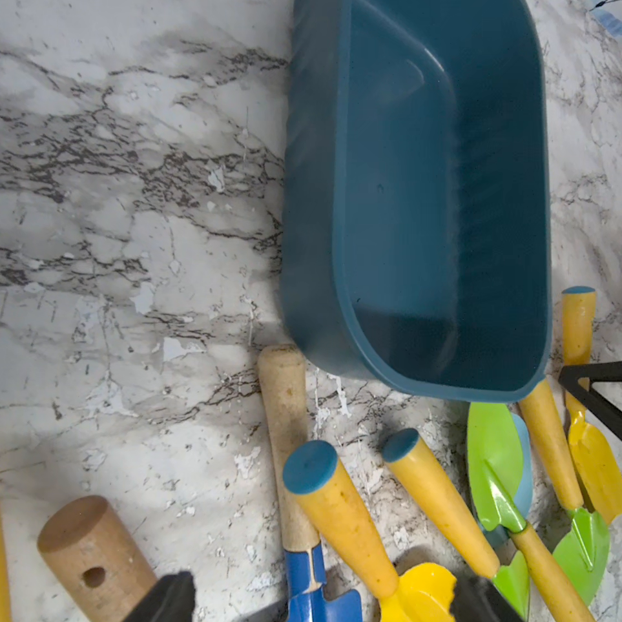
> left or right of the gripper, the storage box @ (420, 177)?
right
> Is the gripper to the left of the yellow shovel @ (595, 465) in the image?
yes
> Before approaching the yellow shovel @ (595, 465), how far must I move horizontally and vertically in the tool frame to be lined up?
24.2 cm to the right, 16.9 cm down
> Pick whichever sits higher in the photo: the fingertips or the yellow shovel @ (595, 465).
the yellow shovel @ (595, 465)
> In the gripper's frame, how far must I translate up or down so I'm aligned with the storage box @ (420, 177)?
5.4 cm up
